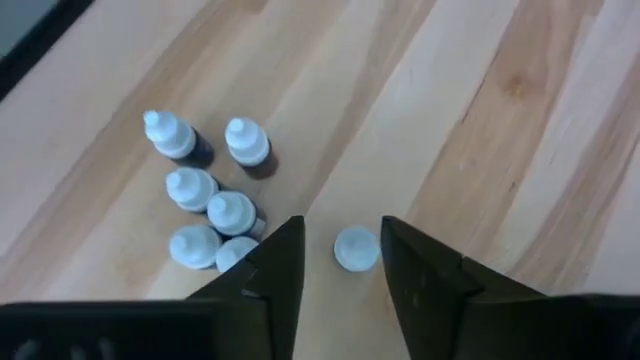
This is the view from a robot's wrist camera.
Measured from the camera, the point at (x=535, y=79) is 0.18m away.
Along the camera's viewing axis, the point at (x=52, y=82) is 0.19m out.
Along the camera's viewing axis, the point at (x=372, y=229) is 0.16m out.
